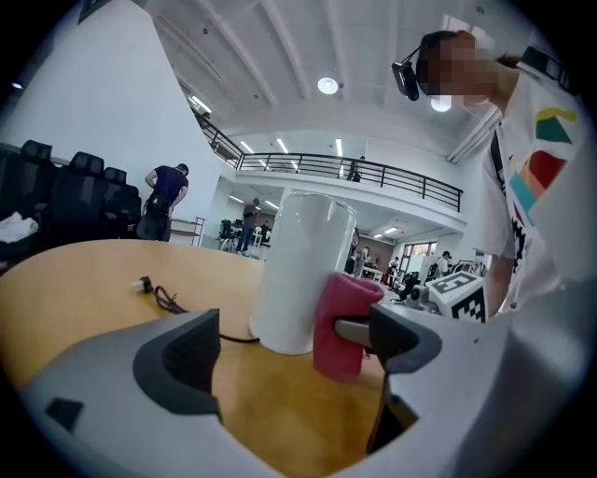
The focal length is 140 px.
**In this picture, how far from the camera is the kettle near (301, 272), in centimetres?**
Approx. 18.6 centimetres.

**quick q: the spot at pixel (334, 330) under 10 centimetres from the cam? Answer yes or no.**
No.

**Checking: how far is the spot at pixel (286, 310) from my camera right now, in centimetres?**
Approx. 18.9 centimetres.

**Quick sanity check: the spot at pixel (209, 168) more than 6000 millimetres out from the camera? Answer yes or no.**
No.

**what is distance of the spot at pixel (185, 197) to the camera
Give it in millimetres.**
Approx. 2191 millimetres.

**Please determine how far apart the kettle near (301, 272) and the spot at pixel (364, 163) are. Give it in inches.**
Approx. 184.3 inches.

